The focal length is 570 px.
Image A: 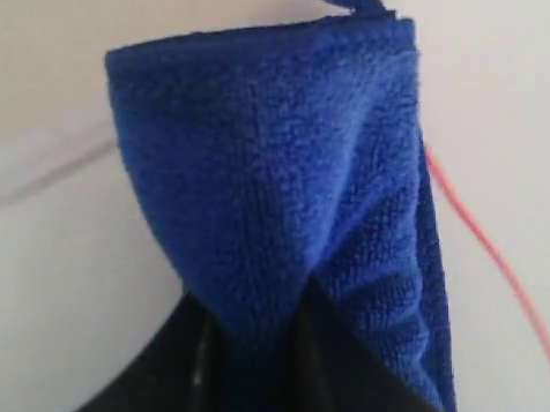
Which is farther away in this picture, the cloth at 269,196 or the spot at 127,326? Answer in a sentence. I think the spot at 127,326.
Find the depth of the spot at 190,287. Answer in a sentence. Its depth is about 9.9 cm.
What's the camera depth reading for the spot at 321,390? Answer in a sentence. It's roughly 7.6 cm from the lens.
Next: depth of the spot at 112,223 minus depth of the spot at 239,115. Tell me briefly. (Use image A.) 5.5 cm more distance.
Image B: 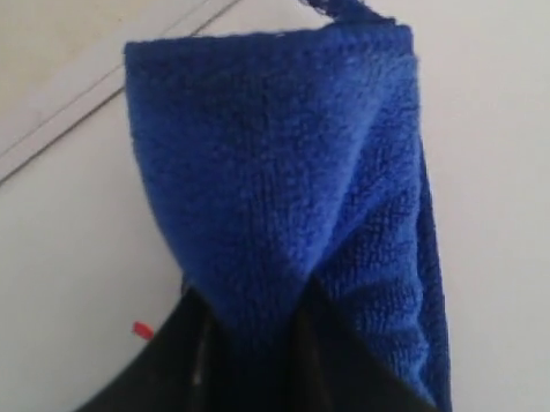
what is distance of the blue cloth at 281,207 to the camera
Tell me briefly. Around 9.3 cm.
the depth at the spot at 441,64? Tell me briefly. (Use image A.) Approximately 15.8 cm.
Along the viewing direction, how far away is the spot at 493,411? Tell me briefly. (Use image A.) Somewhere near 15.9 cm.
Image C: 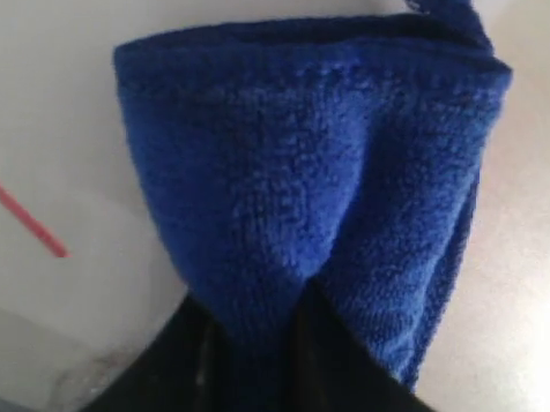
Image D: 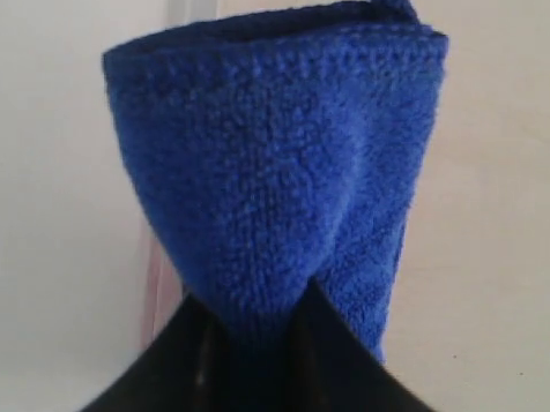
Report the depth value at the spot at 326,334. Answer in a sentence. The spot at 326,334 sits about 9.2 cm away.
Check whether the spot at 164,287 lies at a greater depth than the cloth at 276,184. yep
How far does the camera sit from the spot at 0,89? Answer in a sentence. I'd estimate 18.0 cm.
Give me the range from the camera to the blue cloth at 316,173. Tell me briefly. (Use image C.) Depth: 8.8 cm.
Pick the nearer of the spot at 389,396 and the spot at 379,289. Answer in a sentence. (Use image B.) The nearer one is the spot at 389,396.
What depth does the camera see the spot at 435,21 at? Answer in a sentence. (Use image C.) The spot at 435,21 sits about 11.2 cm away.
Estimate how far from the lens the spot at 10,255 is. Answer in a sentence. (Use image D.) Its depth is about 19.9 cm.
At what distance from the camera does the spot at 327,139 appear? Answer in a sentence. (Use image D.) It's roughly 9.4 cm from the lens.
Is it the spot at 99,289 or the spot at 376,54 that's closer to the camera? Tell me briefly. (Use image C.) Should be the spot at 376,54.
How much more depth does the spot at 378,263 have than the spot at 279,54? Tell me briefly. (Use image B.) About 2.8 cm further away.
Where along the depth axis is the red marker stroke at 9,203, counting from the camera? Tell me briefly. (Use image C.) 12.1 cm, roughly.
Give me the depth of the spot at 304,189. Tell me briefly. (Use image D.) About 9.5 cm from the camera.
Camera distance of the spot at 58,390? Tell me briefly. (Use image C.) About 15.0 cm.
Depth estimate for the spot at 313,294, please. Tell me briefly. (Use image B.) 10.7 cm, roughly.
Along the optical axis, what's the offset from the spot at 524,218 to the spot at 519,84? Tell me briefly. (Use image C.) Estimated -2.4 cm.
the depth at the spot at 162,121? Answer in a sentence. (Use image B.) That's 8.9 cm.
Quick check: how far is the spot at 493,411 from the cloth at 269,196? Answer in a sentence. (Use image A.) It's about 10.5 cm.
